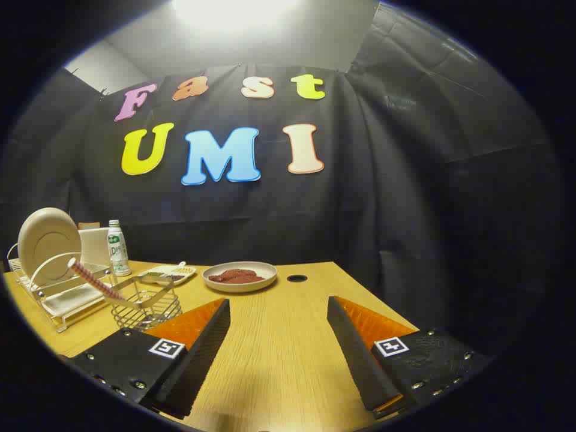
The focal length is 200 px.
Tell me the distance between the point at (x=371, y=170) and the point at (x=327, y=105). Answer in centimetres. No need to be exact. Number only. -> 48
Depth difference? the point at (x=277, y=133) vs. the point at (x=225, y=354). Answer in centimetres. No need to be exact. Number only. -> 70
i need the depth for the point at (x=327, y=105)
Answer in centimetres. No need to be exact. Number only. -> 90
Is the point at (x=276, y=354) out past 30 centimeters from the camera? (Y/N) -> N
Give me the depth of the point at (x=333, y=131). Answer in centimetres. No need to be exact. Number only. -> 86
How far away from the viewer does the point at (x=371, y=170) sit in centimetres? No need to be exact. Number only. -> 82
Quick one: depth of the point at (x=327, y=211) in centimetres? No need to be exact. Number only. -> 81
